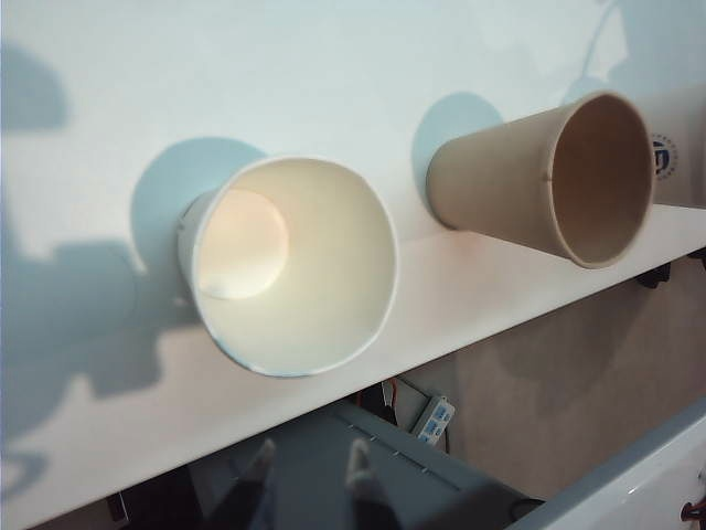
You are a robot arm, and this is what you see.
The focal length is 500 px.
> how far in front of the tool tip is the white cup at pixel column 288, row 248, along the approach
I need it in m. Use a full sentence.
Ignoring sideways offset, the white cup at pixel column 288, row 248 is ahead of the fingertips along the tool axis by 0.160 m.
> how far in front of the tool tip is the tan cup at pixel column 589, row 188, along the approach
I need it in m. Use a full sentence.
Ignoring sideways offset, the tan cup at pixel column 589, row 188 is ahead of the fingertips along the tool axis by 0.184 m.
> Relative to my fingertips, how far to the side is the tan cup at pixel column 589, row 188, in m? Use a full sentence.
Measured sideways from the fingers, the position of the tan cup at pixel column 589, row 188 is 0.125 m to the right.
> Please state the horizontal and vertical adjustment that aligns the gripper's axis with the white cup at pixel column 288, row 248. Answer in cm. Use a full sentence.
The sideways and vertical offset from the gripper's axis to the white cup at pixel column 288, row 248 is 3.0 cm to the left and 3.5 cm down.
